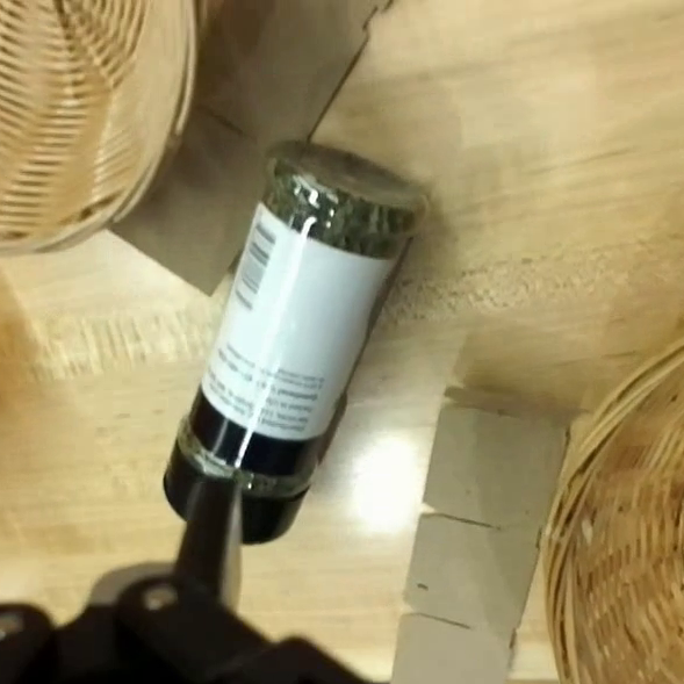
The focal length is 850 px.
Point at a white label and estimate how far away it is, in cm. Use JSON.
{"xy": [303, 294], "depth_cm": 24.2}
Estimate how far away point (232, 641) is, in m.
0.102
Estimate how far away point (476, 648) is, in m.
0.335
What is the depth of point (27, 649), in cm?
10.0
